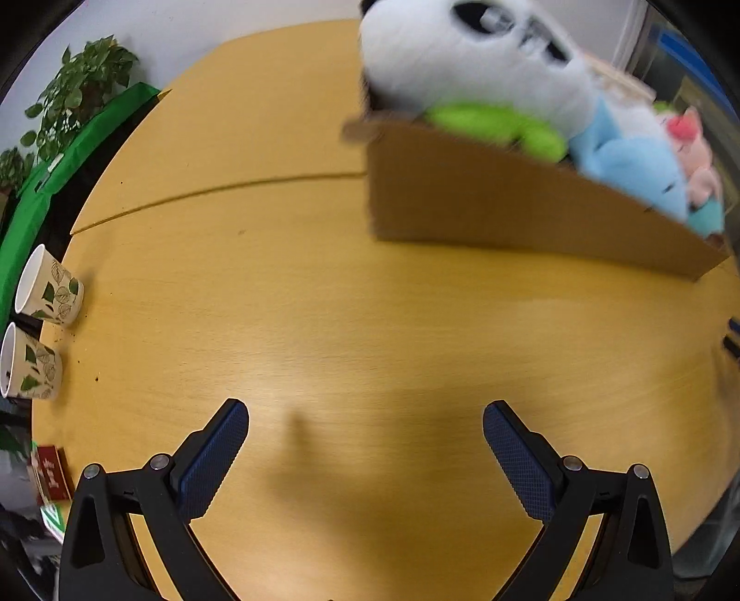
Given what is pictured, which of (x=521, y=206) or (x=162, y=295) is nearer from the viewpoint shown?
(x=521, y=206)

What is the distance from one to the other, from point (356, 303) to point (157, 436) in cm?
16.1

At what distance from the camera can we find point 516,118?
110mm

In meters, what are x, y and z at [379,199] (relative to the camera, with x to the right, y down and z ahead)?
(0.007, -0.063, 0.140)

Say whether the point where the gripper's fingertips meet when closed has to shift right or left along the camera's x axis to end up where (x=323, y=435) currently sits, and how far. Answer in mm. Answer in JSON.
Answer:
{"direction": "left", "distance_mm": 23}

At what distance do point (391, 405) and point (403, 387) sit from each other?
0.01 meters

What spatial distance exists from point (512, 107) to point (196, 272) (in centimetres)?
22.9

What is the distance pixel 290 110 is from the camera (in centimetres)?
24.4

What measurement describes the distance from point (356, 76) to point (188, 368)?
38.2 centimetres

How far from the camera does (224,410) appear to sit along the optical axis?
94mm

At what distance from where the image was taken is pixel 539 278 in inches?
6.65

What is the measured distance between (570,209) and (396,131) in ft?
0.36

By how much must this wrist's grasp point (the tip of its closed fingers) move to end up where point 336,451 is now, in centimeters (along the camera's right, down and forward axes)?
(-1.6, 3.6, 0.8)

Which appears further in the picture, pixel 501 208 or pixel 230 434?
pixel 501 208

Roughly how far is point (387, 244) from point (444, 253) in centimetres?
3.8

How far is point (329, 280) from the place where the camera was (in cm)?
17.1

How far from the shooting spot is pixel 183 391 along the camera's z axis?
14.9cm

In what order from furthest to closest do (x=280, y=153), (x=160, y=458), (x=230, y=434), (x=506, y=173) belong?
(x=280, y=153) → (x=506, y=173) → (x=230, y=434) → (x=160, y=458)

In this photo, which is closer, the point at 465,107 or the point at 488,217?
the point at 465,107

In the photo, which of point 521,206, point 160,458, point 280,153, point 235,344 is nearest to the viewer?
point 160,458

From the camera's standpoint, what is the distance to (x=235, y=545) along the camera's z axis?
0.381 feet

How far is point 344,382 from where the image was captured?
0.15 metres

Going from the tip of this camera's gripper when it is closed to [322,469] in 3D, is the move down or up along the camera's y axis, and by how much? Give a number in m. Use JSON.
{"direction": "down", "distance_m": 0.046}

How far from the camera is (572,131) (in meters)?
0.11

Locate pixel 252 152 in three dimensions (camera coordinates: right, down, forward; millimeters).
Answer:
(-107, -156, 219)

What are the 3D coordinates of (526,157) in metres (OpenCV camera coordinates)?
(0.073, -0.073, 0.100)

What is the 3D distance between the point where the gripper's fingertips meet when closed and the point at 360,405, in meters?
0.02
